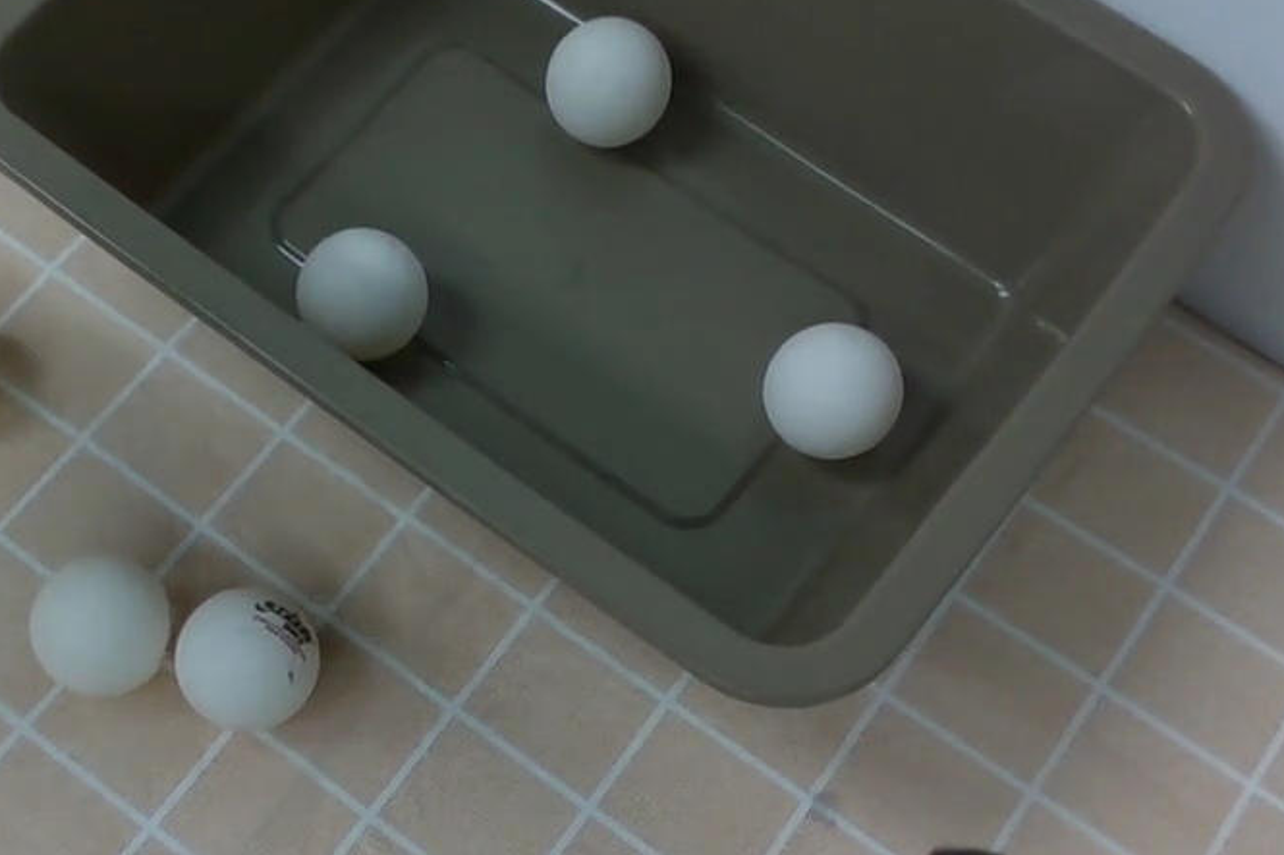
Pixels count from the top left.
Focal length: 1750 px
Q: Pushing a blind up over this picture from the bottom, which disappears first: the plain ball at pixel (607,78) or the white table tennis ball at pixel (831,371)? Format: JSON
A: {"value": "the white table tennis ball"}
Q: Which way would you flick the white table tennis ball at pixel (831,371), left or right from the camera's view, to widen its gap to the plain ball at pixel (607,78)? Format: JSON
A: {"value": "right"}
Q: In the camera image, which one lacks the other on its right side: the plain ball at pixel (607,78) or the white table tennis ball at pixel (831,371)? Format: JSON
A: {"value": "the white table tennis ball"}
